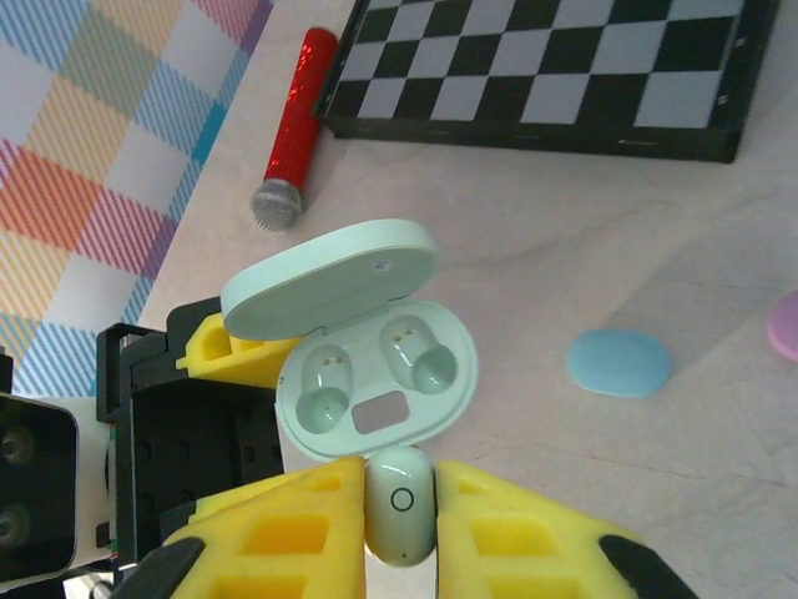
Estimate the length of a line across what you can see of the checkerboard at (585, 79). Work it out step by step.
True span ~ 34.5 cm
Endpoints: (331, 79), (751, 79)
Span in pixels = 751 - 331 = 420 px
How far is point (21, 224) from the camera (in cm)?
52.9
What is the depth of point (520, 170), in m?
0.399
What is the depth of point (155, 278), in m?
0.668
